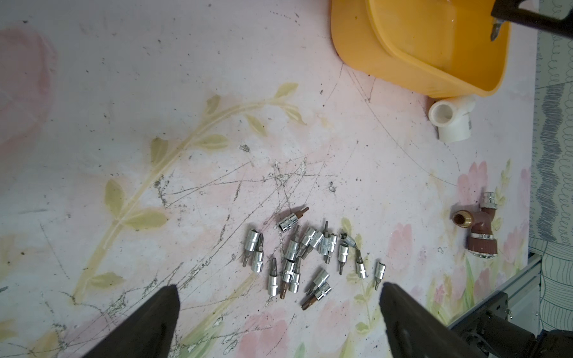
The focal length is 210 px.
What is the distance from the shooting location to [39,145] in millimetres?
136

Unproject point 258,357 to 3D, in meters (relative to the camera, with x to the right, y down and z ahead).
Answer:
(-0.029, 0.172, 0.223)

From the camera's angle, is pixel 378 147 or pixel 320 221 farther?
pixel 378 147

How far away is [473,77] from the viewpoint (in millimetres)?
301

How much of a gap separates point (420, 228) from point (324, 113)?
233 millimetres

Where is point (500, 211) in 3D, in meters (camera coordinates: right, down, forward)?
(0.436, 0.063, 0.455)

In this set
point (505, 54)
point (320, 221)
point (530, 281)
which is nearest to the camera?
point (320, 221)

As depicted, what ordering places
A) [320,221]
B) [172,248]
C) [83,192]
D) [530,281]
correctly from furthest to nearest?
[530,281] → [320,221] → [172,248] → [83,192]

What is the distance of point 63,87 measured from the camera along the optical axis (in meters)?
0.139

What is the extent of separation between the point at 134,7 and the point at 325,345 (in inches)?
14.31

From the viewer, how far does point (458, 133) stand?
30.5 cm

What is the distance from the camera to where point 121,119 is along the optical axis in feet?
0.509

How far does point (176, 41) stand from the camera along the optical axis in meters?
0.168

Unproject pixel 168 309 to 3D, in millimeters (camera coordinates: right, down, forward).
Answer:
(-49, 50, 87)

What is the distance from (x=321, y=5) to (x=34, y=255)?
1.025 ft

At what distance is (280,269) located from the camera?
0.226 meters

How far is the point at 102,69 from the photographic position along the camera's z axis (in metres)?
0.148

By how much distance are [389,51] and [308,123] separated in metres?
0.091

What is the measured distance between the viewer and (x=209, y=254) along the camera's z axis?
192 mm

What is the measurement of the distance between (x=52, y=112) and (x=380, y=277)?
35.6cm

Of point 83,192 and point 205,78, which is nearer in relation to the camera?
point 83,192

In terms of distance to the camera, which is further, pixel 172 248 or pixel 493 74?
pixel 493 74

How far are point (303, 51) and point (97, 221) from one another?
8.96 inches
